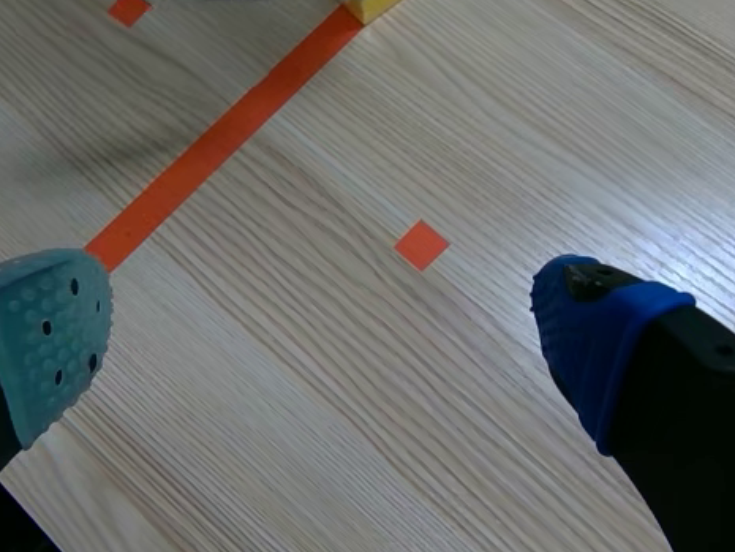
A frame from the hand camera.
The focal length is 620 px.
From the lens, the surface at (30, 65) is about 0.339 meters away.
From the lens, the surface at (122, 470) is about 0.279 meters away.
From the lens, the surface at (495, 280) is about 0.298 meters away.
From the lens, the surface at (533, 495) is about 0.271 meters away.
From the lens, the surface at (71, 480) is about 0.279 meters away.
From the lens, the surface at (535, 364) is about 0.287 meters away.
